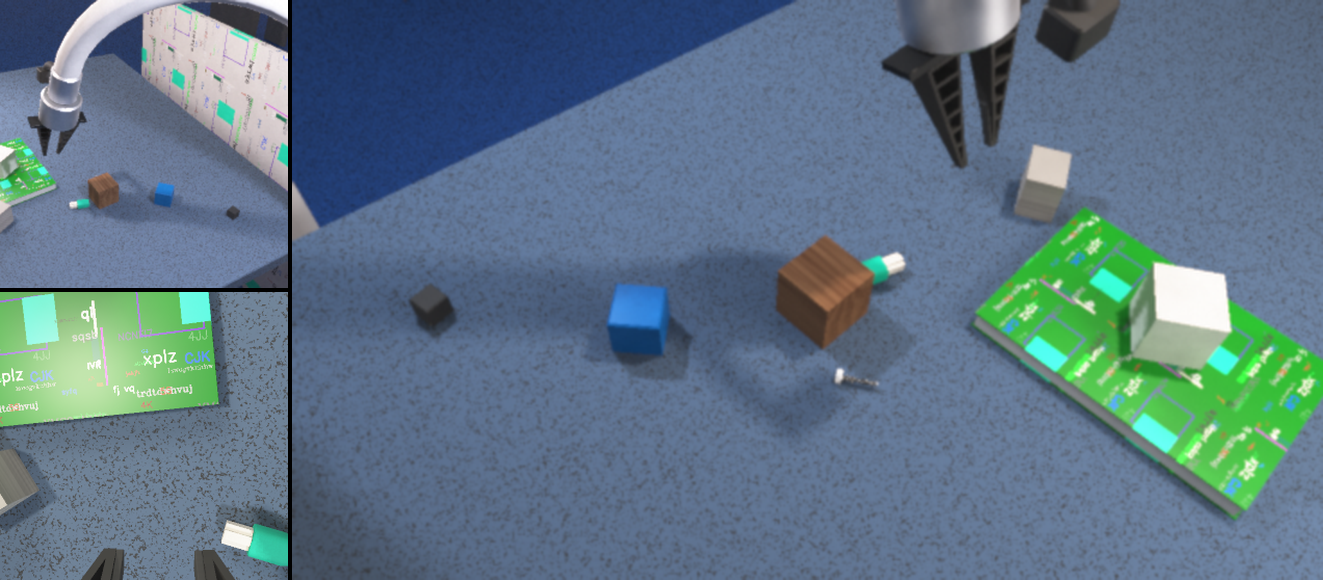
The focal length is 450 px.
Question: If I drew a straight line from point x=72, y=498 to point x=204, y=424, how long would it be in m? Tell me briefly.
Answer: A string stretched from point x=72, y=498 to point x=204, y=424 would measure 0.090 m.

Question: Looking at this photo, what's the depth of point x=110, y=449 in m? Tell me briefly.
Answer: In camera coordinates, point x=110, y=449 has a depth of 0.262 m.

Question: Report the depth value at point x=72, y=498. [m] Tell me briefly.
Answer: Point x=72, y=498 sits 0.269 m from the camera.

